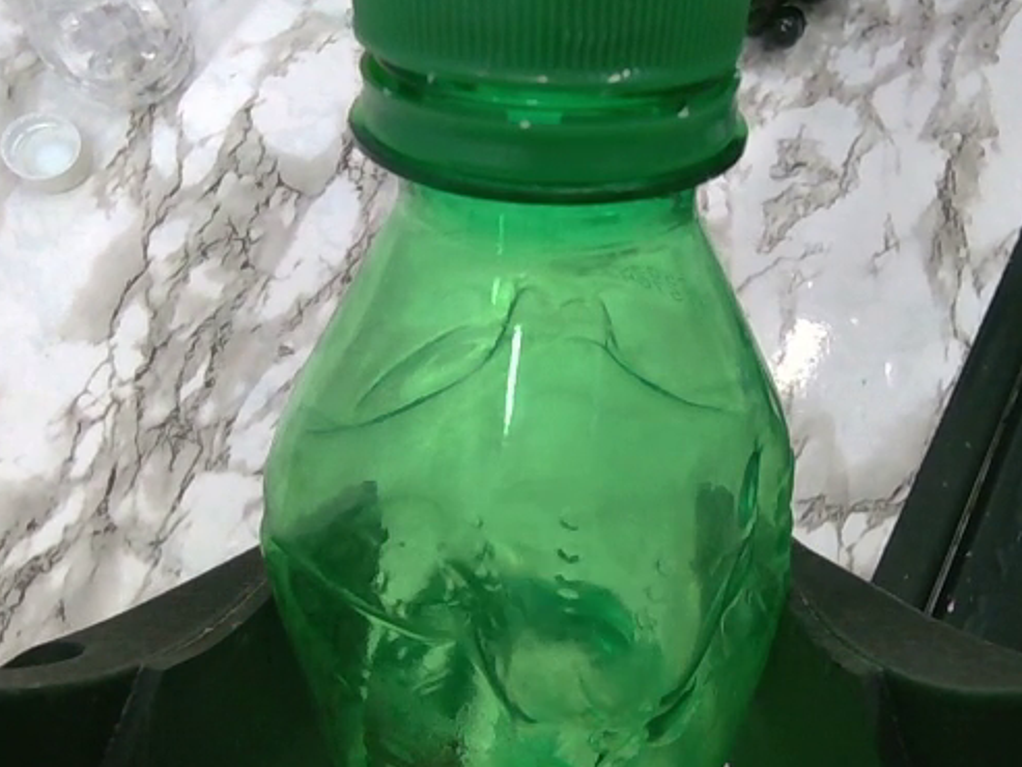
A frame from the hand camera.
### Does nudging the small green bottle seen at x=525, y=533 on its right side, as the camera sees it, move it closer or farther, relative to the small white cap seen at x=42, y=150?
closer

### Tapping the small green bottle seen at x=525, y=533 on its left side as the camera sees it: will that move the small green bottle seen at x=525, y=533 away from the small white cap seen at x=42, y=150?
yes

